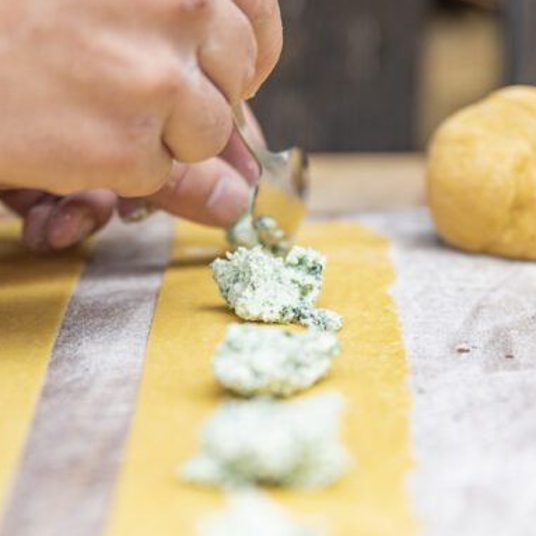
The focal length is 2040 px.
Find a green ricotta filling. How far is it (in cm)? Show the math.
Position in the image: (270, 444)
Edges: (185, 462), (339, 435)
Size in pixels = sqrt((339 - 185)**2 + (462 - 435)**2) = 156 px
Actual size ~ 4.4 cm
Depth = focal length * actual size / size in pixels = 2040 * 4.4 / 156 = 57.5 cm
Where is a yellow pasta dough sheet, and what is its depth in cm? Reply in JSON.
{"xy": [172, 511], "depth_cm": 56.6}
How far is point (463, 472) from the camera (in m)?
0.591
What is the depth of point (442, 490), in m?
0.579
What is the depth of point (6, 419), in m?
0.623
